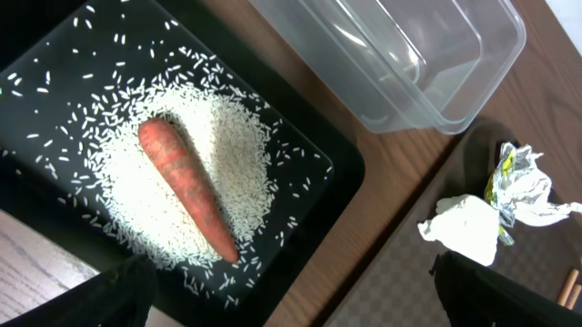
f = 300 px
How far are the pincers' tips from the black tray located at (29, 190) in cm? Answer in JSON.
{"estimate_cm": 21.9}
